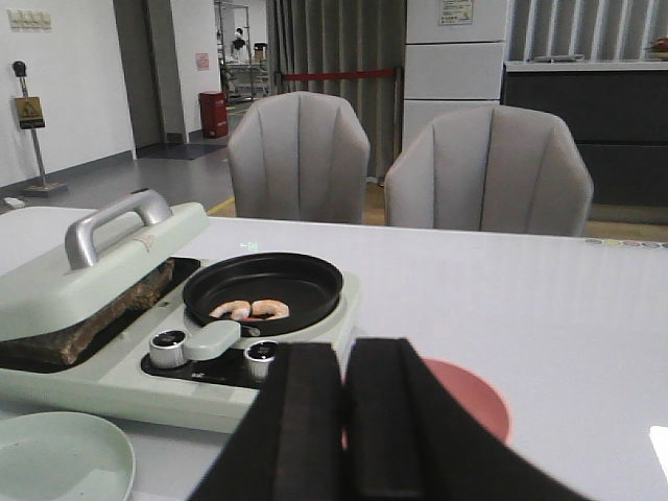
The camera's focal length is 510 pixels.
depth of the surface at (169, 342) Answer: ~16.8 inches
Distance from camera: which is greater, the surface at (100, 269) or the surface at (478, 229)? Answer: The surface at (478, 229)
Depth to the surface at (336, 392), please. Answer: ~3.6 inches
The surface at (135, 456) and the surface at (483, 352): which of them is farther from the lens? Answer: The surface at (483, 352)
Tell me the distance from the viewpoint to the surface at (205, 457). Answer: ~16.2 inches
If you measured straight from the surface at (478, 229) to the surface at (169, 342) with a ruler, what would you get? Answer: ~41.7 inches
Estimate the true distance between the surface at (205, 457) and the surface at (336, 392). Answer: ~14.4 inches
